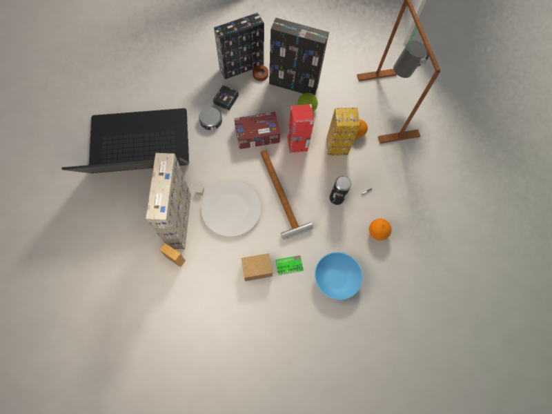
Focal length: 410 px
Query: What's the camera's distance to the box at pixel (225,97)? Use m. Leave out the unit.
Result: 1.58
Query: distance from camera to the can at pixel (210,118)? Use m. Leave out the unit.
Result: 1.53
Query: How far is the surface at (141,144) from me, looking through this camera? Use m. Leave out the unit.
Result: 1.51
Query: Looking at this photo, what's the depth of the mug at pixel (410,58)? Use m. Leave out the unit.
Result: 1.39
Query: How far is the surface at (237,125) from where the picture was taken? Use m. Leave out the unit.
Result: 1.49
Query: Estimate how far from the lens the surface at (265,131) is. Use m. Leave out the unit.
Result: 1.48
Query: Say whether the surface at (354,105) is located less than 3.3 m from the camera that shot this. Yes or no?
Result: yes
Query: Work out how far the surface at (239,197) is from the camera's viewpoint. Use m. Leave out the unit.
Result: 1.45
